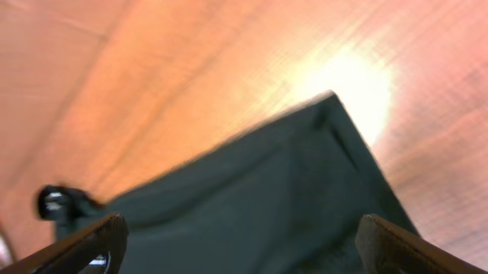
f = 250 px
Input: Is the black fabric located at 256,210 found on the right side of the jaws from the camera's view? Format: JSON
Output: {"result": true}
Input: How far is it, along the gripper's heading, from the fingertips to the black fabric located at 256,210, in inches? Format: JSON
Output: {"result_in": 5.5}
